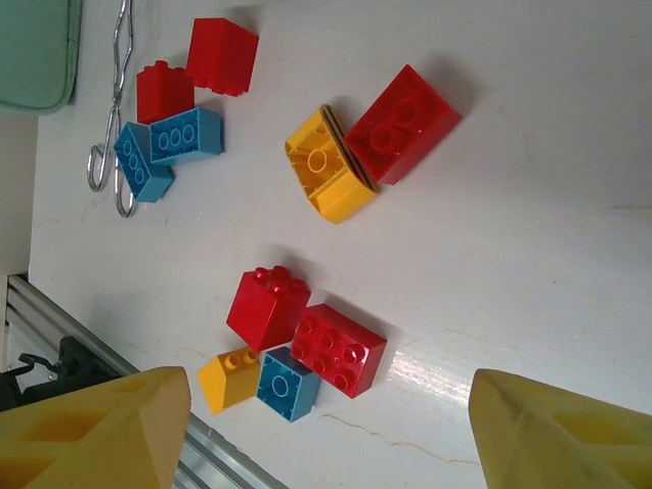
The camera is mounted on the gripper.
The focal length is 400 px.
Q: Between the surface at (540,115) and the surface at (392,258), what's closest to the camera?
A: The surface at (540,115)
Q: Find the depth of the white tabletop at (530,254).
A: About 17.9 centimetres
Q: what depth is the red brick at (403,122) at
A: About 19.3 centimetres
